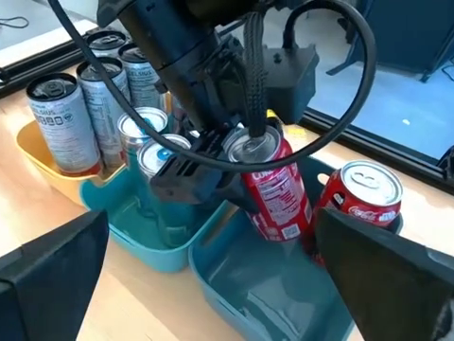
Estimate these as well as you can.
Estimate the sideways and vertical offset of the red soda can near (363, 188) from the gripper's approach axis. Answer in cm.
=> Right: 15.0 cm / down: 6.0 cm.
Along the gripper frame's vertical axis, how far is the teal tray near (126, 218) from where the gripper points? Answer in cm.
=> Down: 14.5 cm.
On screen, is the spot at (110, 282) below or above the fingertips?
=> Below.
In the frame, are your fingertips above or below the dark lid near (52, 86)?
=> Below.
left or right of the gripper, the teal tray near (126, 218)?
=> Left.
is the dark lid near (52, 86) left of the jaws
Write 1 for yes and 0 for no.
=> 1
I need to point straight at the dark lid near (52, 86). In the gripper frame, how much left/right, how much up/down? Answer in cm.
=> Left: 16.1 cm / up: 2.2 cm.
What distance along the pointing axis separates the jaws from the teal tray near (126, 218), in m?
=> ~0.257 m.
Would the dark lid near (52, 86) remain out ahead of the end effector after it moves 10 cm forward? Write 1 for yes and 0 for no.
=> 1
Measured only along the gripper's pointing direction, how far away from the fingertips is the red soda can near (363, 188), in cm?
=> ~16.3 cm.
